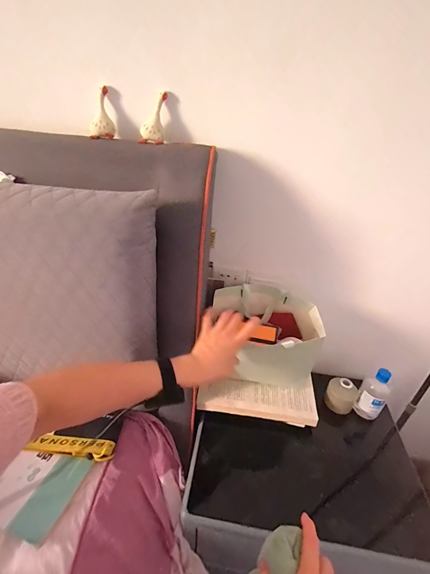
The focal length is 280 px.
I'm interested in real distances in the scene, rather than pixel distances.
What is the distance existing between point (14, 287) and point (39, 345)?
133 mm

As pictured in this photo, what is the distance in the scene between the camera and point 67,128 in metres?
0.639

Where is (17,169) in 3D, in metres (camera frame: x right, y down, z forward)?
(-0.432, -0.257, 0.607)

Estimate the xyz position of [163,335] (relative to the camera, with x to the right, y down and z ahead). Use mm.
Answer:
(-106, 100, 573)

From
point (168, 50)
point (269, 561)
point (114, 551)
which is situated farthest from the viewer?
point (168, 50)

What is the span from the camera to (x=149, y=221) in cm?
44.4

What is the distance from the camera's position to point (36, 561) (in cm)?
42.3

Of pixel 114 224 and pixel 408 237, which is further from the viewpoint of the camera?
pixel 408 237

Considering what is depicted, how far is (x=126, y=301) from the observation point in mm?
482

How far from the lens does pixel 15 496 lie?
0.456m

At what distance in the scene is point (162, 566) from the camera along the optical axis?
0.495 m

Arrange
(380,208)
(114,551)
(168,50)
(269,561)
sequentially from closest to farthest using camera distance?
(269,561) → (114,551) → (168,50) → (380,208)

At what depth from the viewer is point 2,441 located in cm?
26.8

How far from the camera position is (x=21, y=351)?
55.7 cm

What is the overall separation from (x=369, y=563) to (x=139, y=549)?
0.405 metres

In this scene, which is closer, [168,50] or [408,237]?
[168,50]

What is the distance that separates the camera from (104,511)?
0.486m

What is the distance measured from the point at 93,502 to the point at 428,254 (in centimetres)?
83.0

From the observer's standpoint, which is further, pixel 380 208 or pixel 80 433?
pixel 380 208

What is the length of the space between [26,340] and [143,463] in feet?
1.110

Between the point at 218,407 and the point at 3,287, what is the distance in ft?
1.638

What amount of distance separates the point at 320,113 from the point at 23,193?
560 millimetres

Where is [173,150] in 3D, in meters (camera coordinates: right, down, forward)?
(-0.078, -0.259, 0.526)
